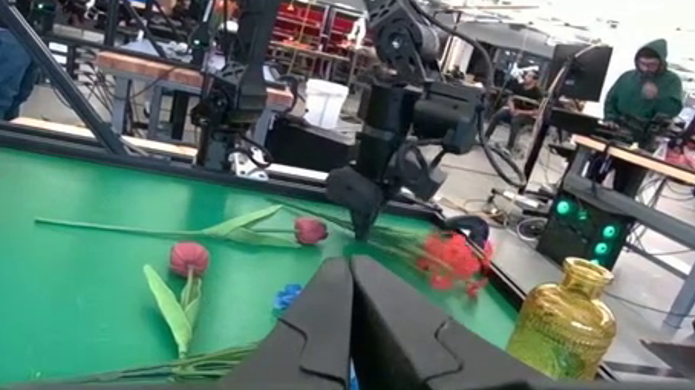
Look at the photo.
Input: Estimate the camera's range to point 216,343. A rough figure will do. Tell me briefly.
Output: Measured from the camera, point 216,343 is 0.4 meters away.
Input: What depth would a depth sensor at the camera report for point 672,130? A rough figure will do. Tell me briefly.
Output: The photo places point 672,130 at a depth of 3.5 meters.
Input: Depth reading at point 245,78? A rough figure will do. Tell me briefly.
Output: Point 245,78 sits 0.7 meters from the camera.
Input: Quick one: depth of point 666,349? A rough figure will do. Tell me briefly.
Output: The z-distance from the camera to point 666,349 is 2.6 meters.
